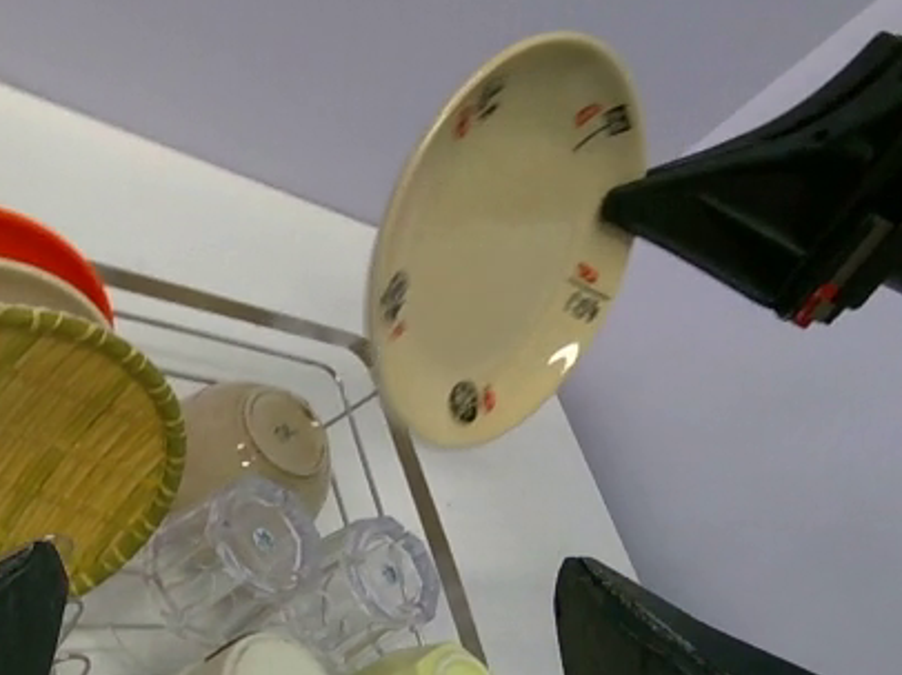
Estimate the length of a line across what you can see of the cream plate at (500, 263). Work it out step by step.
Real size ≈ 15.0 cm
Edges: (432, 440), (581, 36)
Apparent size = √((581 - 432)² + (440 - 36)²) = 431 px
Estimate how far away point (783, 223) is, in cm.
34.6
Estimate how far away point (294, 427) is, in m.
0.511
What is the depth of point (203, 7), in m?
0.628
